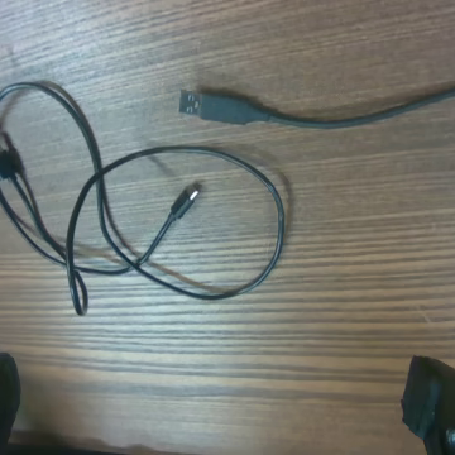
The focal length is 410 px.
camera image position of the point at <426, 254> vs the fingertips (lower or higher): Higher.
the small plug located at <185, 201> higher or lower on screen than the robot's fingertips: Higher.
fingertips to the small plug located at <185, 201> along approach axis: 16 cm.
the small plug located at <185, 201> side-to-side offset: 2 cm to the left.
